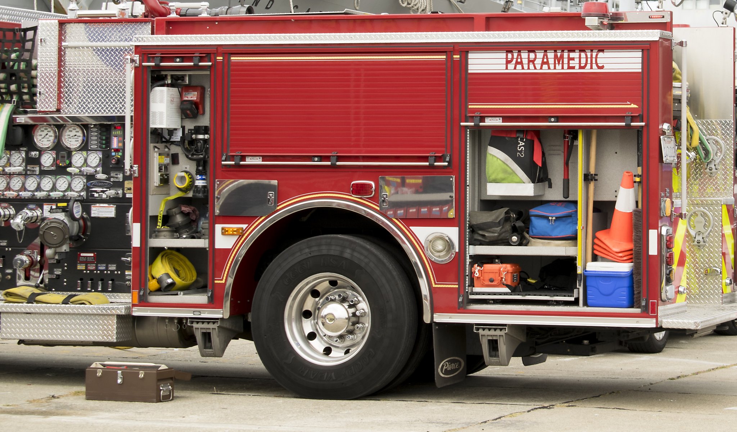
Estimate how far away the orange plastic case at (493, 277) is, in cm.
1546.1
